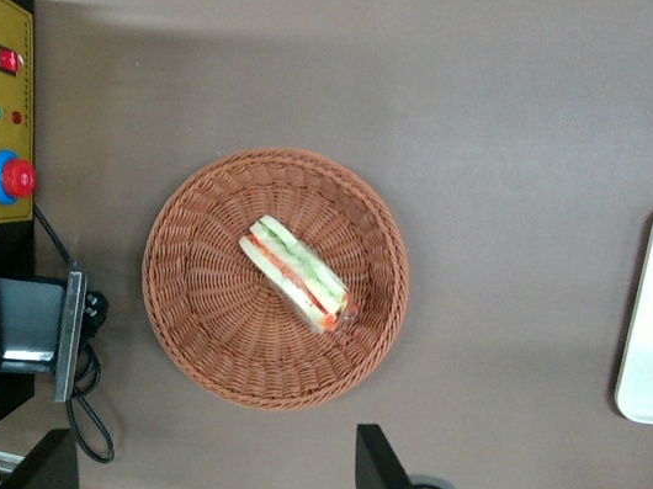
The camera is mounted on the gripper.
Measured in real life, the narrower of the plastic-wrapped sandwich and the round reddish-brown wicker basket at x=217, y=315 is the plastic-wrapped sandwich.
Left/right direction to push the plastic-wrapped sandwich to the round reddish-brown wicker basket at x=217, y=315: left.
